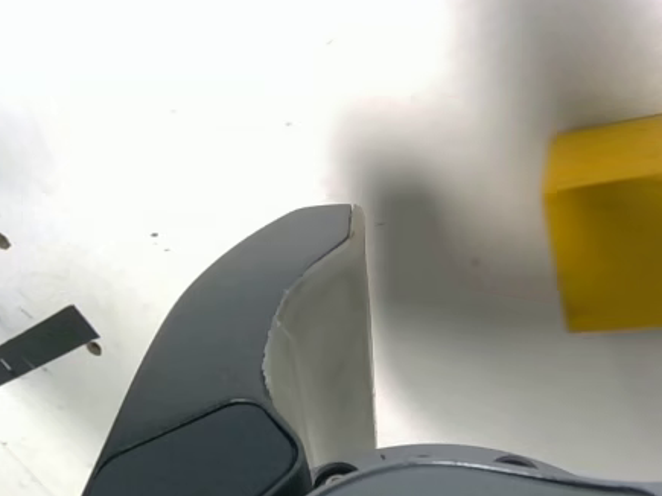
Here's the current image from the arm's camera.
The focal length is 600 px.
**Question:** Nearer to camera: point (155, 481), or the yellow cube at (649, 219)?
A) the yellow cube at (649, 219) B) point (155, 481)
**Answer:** B

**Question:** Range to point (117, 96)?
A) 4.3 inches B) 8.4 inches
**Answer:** B

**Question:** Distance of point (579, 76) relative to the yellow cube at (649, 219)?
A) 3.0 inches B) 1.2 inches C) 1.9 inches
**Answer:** C

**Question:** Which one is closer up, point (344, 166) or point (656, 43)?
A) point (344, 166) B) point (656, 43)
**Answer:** B

